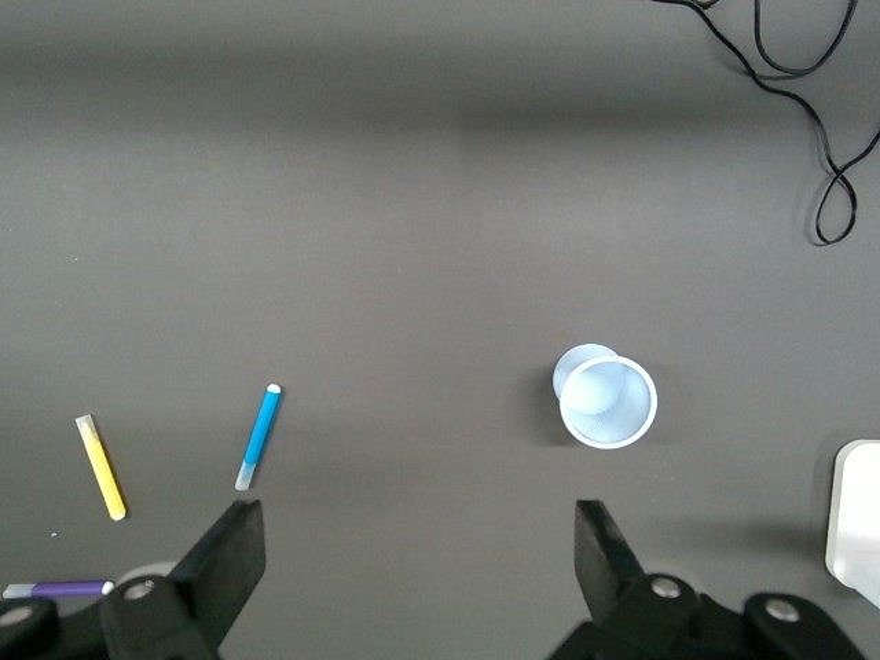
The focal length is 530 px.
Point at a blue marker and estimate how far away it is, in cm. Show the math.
Pixel: (272, 392)
Edges: (241, 489), (276, 383)
Apparent size = sqrt((276 - 241)^2 + (489 - 383)^2) = 112 px
True size: about 13.8 cm
Distance = focal length * true size / apparent size = 530 * 13.8 / 112 = 65.3 cm
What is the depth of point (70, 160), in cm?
59.5
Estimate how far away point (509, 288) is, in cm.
58.7
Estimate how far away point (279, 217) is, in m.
0.591
